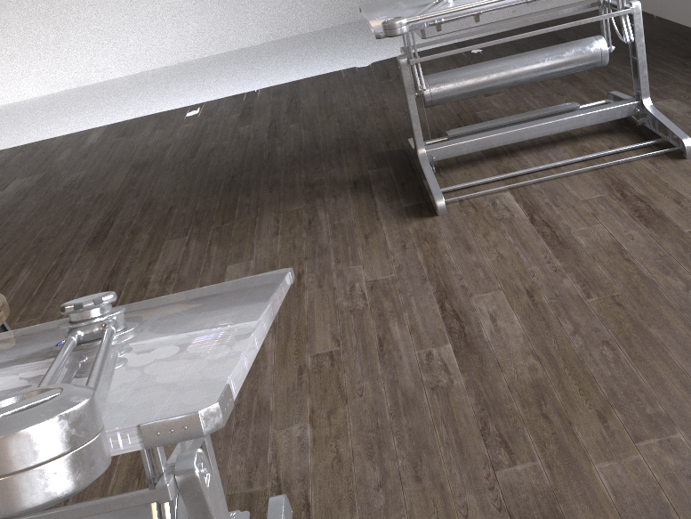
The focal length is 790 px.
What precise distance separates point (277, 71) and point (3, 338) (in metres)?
5.17

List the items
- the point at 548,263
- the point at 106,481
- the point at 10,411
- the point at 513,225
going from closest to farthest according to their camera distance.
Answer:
the point at 10,411 < the point at 106,481 < the point at 548,263 < the point at 513,225

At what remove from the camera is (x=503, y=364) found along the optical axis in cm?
225

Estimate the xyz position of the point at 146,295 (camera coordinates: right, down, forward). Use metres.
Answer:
(-0.80, 0.14, 3.16)

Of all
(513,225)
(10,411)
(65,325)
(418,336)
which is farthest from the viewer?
(513,225)

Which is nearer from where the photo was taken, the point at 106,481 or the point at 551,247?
the point at 106,481

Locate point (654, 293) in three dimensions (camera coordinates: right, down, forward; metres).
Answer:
(0.93, 0.10, 2.40)

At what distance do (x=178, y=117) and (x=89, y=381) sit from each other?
202 inches

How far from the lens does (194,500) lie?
1.24m

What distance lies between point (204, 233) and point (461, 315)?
4.97ft

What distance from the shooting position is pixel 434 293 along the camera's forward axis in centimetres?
268

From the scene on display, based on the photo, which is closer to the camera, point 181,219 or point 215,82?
point 181,219

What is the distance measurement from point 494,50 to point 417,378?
149 inches

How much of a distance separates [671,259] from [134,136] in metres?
4.03

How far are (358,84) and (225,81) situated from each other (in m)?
1.58

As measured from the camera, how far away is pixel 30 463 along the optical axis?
1.91ft

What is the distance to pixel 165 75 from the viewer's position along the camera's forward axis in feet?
24.4

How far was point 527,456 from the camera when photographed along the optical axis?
75.5 inches

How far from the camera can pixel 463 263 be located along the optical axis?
2.82 m

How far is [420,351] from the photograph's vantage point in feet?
7.87

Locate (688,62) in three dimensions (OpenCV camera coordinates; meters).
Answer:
(1.89, -1.08, 4.28)

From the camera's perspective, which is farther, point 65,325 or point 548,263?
point 548,263

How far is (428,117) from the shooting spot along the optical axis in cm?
443
